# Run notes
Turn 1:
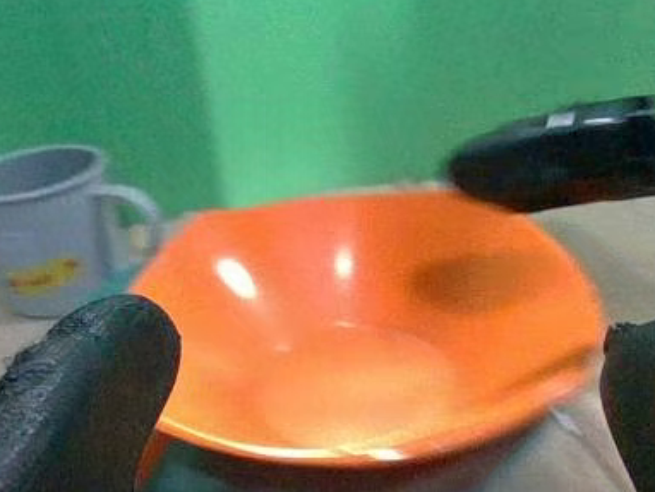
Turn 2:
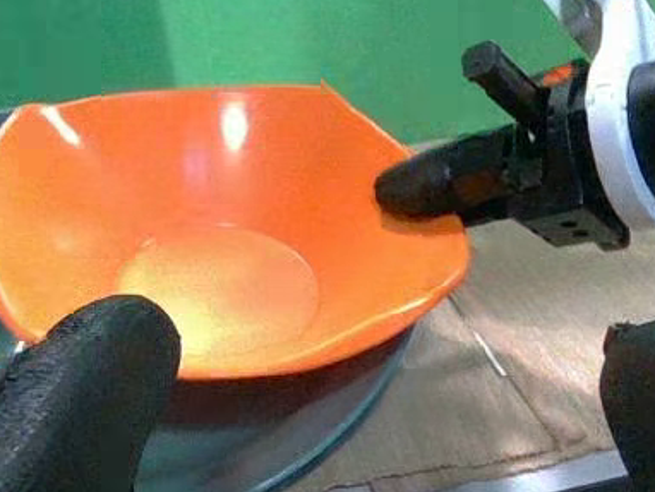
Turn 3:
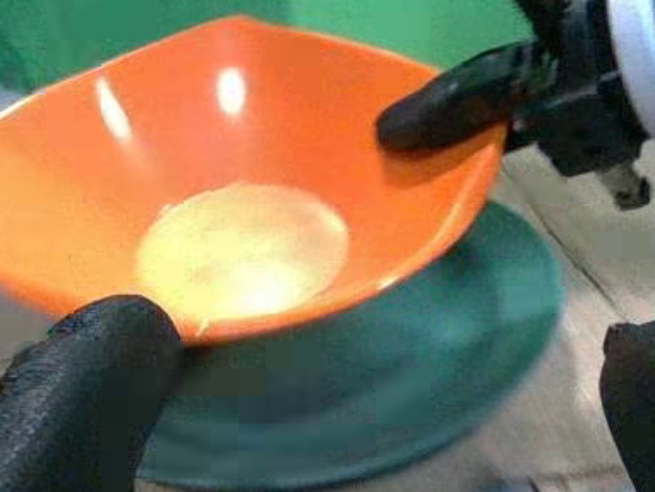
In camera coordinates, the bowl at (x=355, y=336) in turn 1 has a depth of 342 millimeters.
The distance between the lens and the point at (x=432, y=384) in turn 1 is 305 millimeters.
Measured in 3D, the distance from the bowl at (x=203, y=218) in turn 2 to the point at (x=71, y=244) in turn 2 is 75 millimeters.
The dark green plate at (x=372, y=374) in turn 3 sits 295 millimeters from the camera.
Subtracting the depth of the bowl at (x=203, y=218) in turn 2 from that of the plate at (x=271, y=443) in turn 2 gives -91 millimeters.
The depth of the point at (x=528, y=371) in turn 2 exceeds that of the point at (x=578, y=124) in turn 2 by 82 millimeters.
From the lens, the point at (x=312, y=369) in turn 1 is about 325 millimeters away.
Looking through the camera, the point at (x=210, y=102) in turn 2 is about 359 millimeters away.
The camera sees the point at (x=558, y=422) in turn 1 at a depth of 280 millimeters.
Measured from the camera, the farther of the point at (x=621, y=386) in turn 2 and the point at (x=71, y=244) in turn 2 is the point at (x=71, y=244) in turn 2.
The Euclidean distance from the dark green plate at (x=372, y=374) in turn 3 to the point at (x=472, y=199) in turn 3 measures 104 millimeters.
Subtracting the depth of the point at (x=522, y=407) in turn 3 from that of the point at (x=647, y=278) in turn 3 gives 71 millimeters.
